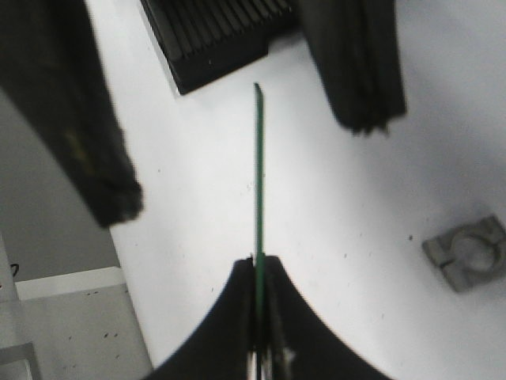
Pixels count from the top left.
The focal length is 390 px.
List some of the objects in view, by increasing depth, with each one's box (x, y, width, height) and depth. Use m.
- gray metal bracket: [422, 215, 84, 77], 0.247 m
- black ribbed plastic box: [142, 0, 154, 94], 0.341 m

